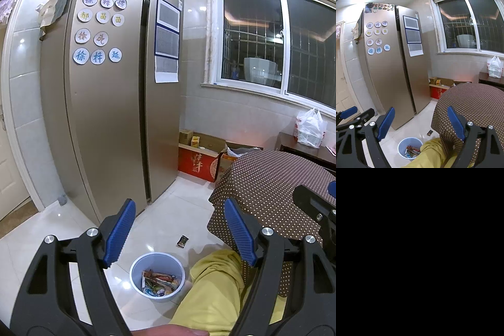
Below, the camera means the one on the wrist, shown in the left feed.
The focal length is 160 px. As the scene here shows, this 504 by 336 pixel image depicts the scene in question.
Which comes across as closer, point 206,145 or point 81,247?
point 81,247

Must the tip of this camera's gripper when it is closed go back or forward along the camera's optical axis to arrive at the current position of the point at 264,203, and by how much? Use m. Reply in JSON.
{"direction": "forward", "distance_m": 0.222}

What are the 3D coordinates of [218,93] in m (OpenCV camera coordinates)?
(0.477, -0.722, 1.375)

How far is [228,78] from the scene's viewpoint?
1.394 metres

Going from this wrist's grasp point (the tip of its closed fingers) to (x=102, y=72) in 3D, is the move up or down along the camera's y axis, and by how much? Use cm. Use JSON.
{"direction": "up", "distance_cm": 45.8}

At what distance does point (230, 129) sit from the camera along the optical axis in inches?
57.78

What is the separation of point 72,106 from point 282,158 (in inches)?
36.50

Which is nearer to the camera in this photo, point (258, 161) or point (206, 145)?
point (258, 161)

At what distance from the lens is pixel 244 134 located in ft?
4.619

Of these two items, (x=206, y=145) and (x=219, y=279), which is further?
(x=206, y=145)

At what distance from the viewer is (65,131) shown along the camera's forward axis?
0.674m

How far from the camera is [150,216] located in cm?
121.9

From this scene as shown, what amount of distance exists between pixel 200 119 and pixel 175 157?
512 mm

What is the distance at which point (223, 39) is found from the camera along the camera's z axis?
1177 mm

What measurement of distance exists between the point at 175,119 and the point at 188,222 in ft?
2.692

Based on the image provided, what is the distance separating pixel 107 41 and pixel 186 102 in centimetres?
119.6

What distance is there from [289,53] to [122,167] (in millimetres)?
1695

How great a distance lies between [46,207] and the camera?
1178mm

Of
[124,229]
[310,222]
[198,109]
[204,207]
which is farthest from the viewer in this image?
[198,109]

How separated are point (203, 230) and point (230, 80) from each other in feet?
4.673

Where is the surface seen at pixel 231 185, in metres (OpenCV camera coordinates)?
(0.183, 0.054, 0.437)

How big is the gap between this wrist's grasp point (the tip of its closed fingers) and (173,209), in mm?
1188

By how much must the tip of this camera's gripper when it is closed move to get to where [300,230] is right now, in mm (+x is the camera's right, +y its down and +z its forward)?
(299, 126, 129)

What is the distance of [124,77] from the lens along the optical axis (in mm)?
709

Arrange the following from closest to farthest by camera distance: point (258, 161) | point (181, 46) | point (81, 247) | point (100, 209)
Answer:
point (81, 247) → point (258, 161) → point (100, 209) → point (181, 46)

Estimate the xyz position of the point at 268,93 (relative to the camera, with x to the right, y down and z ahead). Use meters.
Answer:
(0.894, -0.669, 1.112)

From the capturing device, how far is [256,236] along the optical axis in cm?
7.4
